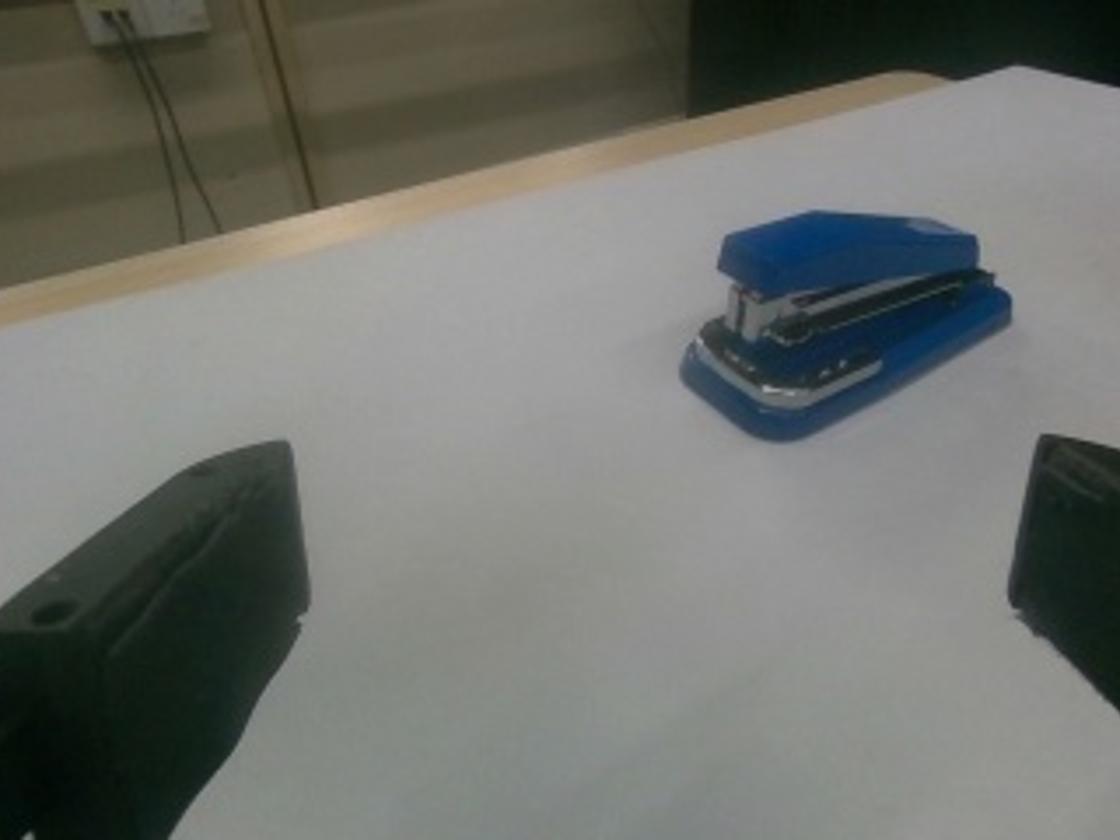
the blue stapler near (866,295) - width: 0.068 m
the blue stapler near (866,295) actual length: 0.111 m
